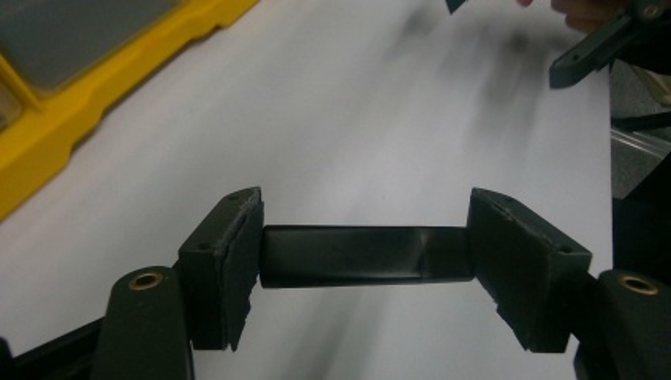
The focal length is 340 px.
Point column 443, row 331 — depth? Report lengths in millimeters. 163 mm
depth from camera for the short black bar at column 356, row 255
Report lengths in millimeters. 84 mm
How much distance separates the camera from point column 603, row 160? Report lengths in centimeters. 23.5 cm
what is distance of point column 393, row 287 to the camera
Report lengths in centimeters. 17.1 cm
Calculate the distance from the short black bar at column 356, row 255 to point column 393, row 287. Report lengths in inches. 3.8 in
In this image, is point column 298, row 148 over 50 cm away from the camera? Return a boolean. False
